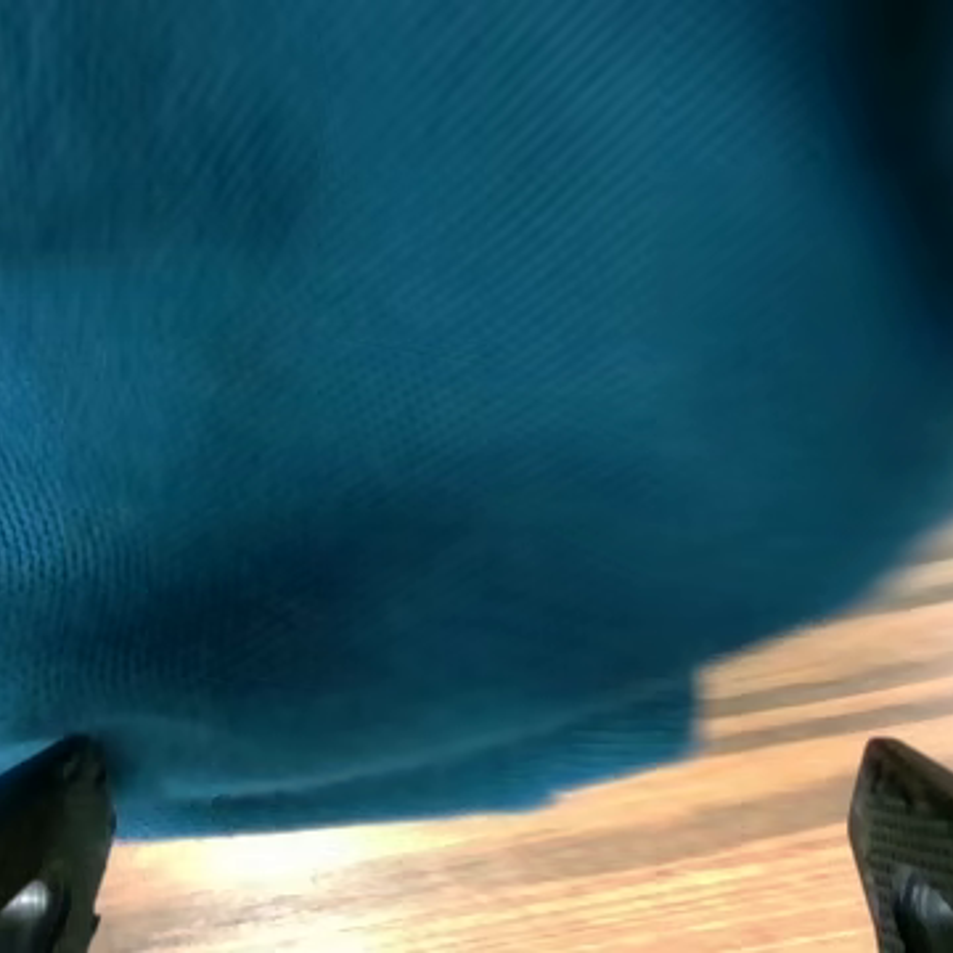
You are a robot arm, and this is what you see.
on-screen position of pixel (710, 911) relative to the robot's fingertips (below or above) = below
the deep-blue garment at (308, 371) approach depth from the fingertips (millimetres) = 17
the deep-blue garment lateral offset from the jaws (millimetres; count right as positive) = -18
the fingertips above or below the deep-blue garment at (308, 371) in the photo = below
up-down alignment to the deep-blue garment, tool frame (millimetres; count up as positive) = +42
